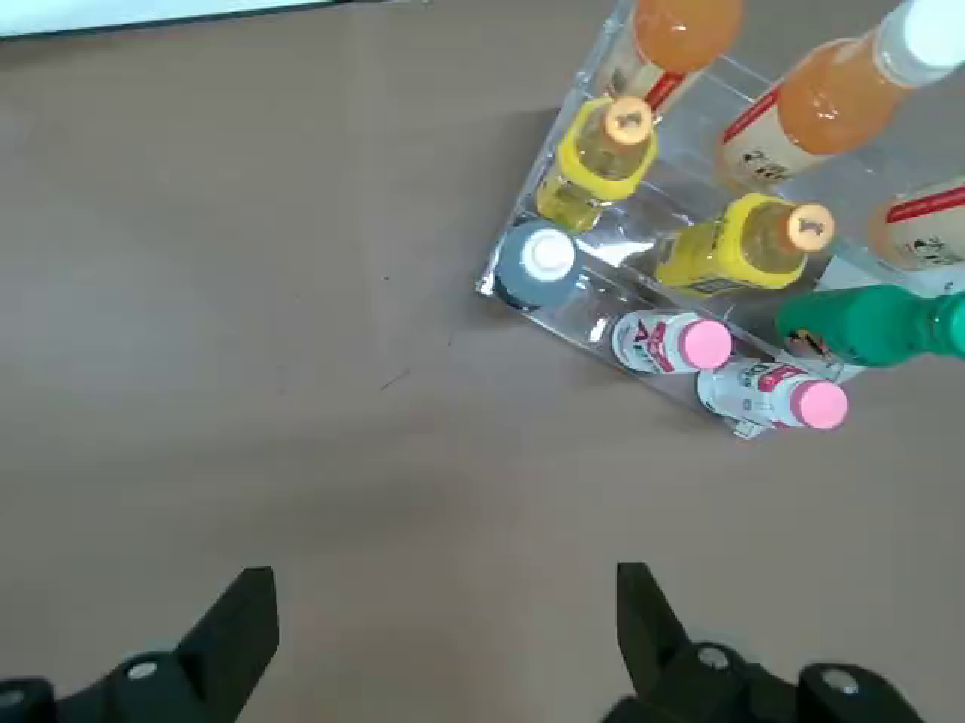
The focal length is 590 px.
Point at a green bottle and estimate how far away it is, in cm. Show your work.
Position in the image: (875, 323)
Edge pixels: (870, 286), (870, 366)
Apparent span = 366 − 286 = 80 px
True span ≈ 6.3 cm
Distance = focal length × true span ÷ apparent span = 590 × 6.3 ÷ 80 = 46.5 cm
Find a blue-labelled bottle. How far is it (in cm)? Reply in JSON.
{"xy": [534, 264], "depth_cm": 43.8}
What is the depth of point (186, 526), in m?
0.67
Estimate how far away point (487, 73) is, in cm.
64.3
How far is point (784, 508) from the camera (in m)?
0.68
